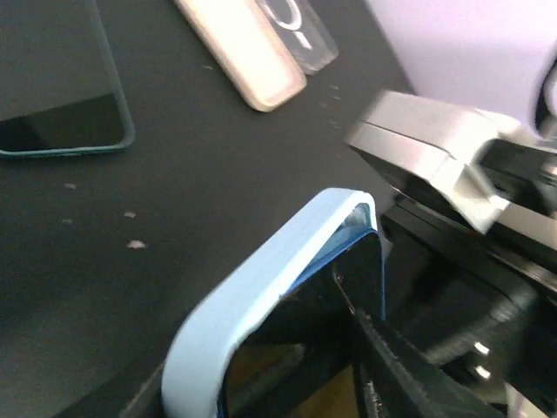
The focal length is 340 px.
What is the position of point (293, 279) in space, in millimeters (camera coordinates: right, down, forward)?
(3, 14, 71)

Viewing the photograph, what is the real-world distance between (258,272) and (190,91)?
0.708ft

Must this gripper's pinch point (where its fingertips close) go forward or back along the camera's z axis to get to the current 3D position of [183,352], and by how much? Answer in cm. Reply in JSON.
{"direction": "back", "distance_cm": 3.6}

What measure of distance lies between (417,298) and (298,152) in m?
0.196

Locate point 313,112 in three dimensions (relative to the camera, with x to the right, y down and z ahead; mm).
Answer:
(34, -99, 341)

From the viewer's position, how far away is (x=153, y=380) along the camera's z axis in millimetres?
66

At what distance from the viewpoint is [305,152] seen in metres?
0.313

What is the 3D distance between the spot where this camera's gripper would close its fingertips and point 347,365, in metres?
0.023

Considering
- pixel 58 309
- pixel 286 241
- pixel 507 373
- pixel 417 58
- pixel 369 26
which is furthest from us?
pixel 417 58

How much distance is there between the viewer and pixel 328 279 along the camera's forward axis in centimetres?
8.7

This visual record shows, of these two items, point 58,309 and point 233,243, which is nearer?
point 58,309

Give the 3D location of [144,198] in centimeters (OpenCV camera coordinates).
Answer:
(-8.1, -0.8, 20.4)

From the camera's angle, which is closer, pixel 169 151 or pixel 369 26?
pixel 169 151

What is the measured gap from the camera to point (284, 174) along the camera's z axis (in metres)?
0.287

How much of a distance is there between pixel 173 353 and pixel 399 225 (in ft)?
0.401

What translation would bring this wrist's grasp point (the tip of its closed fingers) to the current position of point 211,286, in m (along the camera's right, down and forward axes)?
(-0.044, 0.014, 0.119)

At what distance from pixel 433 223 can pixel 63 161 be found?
18.9 centimetres

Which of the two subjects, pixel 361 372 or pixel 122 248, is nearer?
pixel 361 372

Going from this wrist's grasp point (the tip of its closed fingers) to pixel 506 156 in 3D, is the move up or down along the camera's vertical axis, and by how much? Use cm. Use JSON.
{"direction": "up", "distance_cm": 4.7}

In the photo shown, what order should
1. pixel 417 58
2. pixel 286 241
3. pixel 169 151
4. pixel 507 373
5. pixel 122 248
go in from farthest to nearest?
pixel 417 58
pixel 169 151
pixel 122 248
pixel 507 373
pixel 286 241

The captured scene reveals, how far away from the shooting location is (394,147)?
10.4 centimetres

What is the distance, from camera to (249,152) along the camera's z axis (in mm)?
269

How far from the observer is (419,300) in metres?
0.136

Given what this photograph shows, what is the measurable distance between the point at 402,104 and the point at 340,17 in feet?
1.327

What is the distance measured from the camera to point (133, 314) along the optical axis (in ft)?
0.594

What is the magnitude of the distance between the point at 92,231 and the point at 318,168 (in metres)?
0.200

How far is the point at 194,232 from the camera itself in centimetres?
21.8
